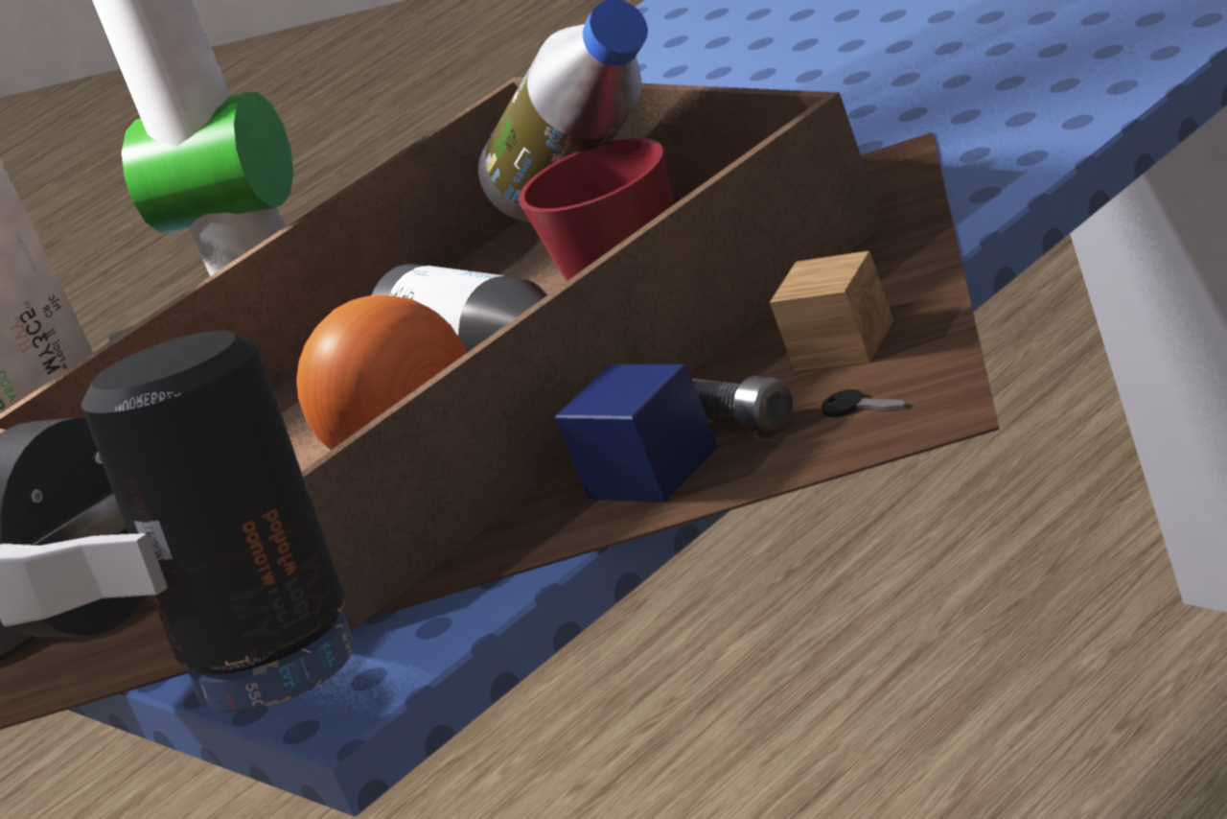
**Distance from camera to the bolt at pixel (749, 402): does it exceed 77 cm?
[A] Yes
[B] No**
A

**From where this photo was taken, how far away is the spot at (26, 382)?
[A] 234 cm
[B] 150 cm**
B

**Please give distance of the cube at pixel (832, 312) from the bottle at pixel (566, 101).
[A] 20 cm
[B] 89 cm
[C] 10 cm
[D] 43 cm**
A

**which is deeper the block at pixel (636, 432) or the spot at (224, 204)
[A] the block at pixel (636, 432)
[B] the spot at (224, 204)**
B

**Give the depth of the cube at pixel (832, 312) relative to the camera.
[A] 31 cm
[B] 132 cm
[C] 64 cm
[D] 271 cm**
B

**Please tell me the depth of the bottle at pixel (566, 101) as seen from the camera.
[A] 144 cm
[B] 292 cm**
A

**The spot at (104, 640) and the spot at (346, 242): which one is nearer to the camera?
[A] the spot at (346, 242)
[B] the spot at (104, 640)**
B

